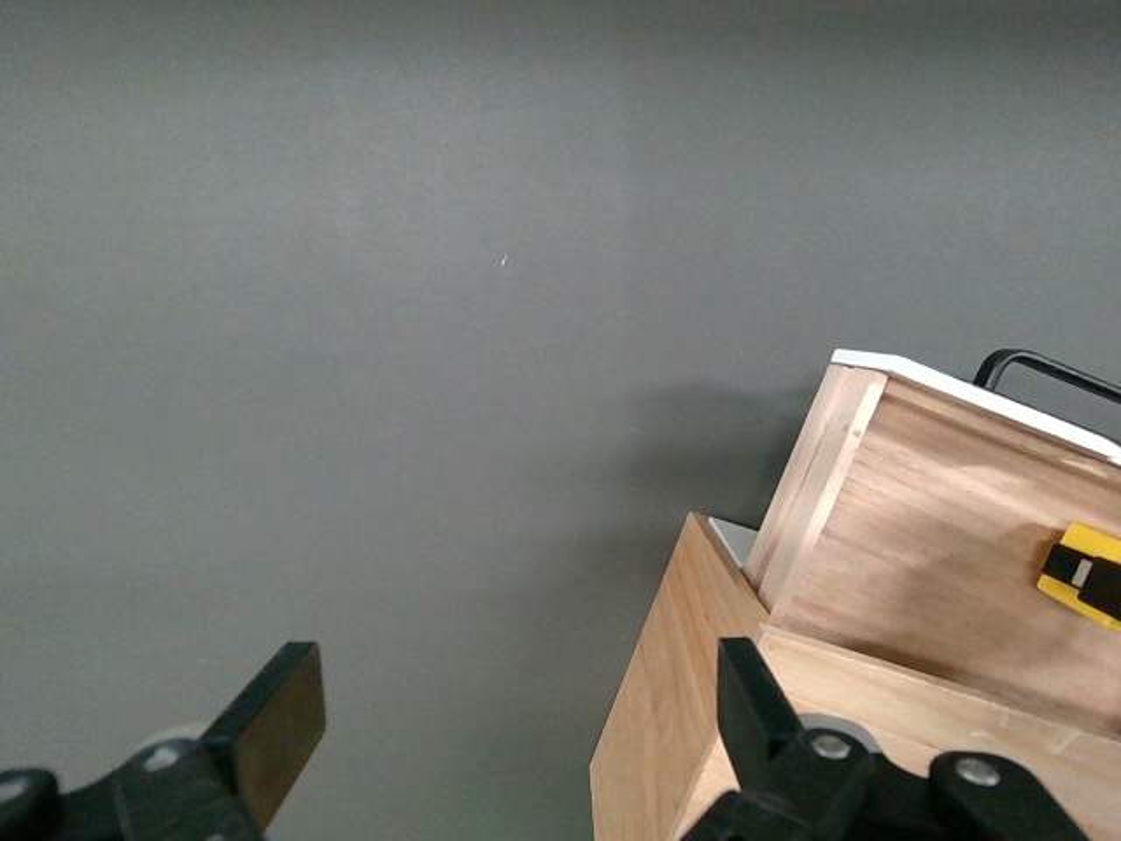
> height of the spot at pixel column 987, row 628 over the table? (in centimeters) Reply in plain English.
The spot at pixel column 987, row 628 is 13.2 centimetres above the table.
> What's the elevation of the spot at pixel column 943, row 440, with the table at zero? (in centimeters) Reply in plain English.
Relative to the table, the height of the spot at pixel column 943, row 440 is 13.1 centimetres.
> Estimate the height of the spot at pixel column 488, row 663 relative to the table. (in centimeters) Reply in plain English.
The spot at pixel column 488, row 663 is 0.0 centimetres above the table.
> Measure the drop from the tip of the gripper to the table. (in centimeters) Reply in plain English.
The fingertips are 39.8 centimetres off the table.
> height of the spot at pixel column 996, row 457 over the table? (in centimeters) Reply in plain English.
Measured up from the table, the spot at pixel column 996, row 457 is at 13.3 centimetres.
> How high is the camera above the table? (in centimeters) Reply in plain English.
The camera is 54.6 centimetres above the table.
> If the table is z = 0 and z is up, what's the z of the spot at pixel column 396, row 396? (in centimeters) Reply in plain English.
Relative to the table, the height of the spot at pixel column 396, row 396 is 0.0 centimetres.
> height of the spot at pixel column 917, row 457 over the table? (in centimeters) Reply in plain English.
Measured up from the table, the spot at pixel column 917, row 457 is at 13.0 centimetres.
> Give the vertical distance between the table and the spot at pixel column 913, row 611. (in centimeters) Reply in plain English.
Measured up from the table, the spot at pixel column 913, row 611 is at 13.1 centimetres.
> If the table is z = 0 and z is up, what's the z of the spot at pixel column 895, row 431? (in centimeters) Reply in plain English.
Relative to the table, the height of the spot at pixel column 895, row 431 is 12.9 centimetres.
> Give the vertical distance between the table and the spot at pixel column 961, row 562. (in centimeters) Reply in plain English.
Relative to the table, the height of the spot at pixel column 961, row 562 is 13.1 centimetres.
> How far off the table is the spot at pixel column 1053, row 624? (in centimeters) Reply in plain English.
Relative to the table, the height of the spot at pixel column 1053, row 624 is 13.3 centimetres.
